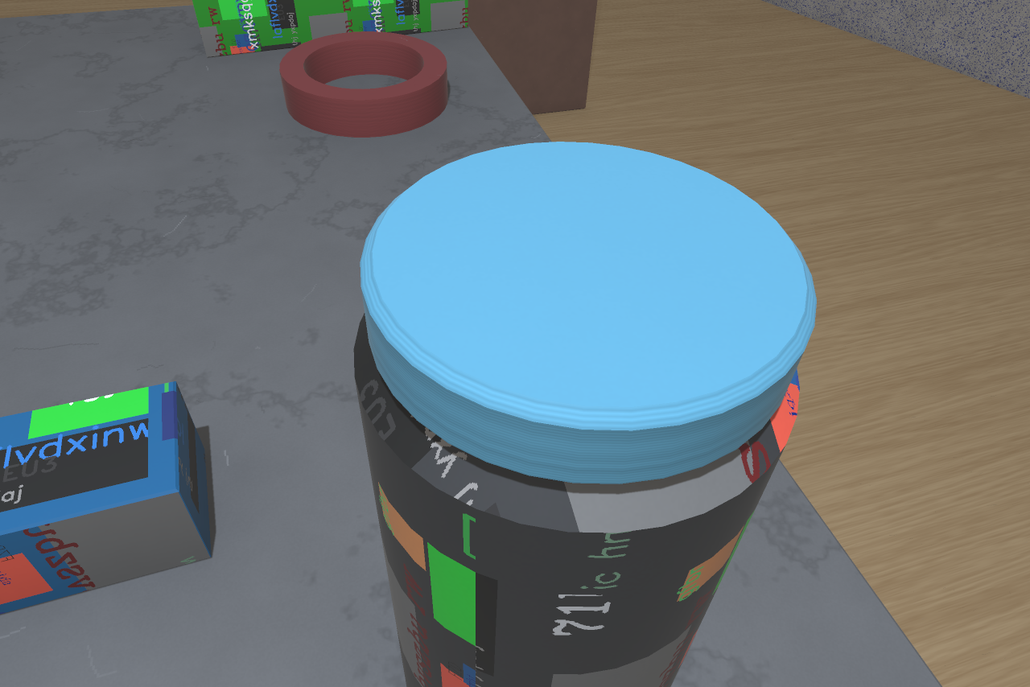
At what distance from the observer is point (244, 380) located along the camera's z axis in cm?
29.5

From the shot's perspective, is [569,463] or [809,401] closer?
[569,463]

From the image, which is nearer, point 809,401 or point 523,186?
point 523,186

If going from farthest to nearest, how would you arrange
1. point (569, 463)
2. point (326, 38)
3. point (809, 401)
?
point (809, 401) > point (326, 38) > point (569, 463)

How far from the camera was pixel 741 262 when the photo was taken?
0.109m

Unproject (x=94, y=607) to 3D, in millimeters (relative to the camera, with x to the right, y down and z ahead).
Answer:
(-130, 82, 224)

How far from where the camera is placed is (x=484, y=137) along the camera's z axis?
448mm

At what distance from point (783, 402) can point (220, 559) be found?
19.6cm

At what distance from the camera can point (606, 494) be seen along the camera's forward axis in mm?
98

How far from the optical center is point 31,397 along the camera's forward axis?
28.4 centimetres

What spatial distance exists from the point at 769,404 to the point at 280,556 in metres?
0.190

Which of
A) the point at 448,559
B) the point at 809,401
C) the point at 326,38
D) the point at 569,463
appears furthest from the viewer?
the point at 809,401

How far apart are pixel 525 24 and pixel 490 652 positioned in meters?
2.181

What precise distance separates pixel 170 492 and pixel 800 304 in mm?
184

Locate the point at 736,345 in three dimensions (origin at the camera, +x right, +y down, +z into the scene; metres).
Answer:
(0.029, 0.000, 0.096)

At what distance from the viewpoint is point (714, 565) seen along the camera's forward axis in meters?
0.120

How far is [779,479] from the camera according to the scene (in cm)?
26.9

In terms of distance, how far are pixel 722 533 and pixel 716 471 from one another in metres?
0.014

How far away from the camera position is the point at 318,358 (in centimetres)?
30.5

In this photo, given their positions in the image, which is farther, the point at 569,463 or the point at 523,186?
the point at 523,186

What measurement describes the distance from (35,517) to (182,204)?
0.222 meters

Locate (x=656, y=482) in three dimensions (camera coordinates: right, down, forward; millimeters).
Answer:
(19, 19, 99)

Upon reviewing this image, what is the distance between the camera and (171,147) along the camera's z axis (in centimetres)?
42.5
